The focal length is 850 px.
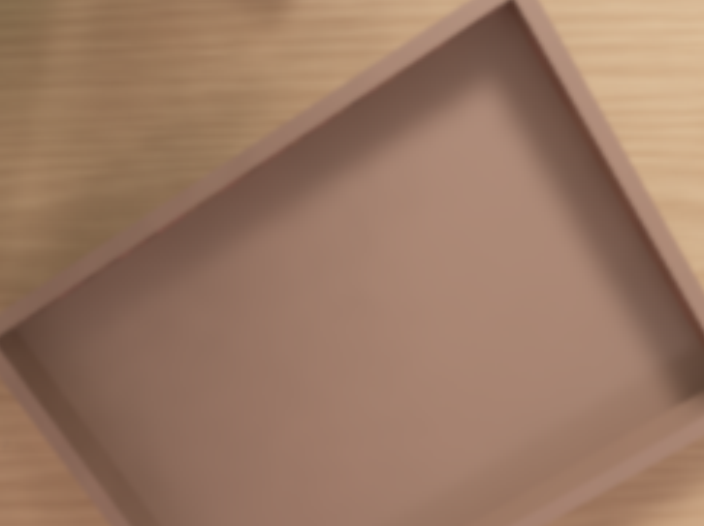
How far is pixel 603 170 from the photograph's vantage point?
0.791ft

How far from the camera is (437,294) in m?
0.252

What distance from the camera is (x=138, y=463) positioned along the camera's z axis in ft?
0.870

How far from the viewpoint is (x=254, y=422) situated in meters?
0.261

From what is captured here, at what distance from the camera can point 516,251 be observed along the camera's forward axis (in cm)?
24.9

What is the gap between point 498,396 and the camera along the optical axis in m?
0.256

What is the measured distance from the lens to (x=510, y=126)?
0.245 m

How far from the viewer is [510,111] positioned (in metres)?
0.244
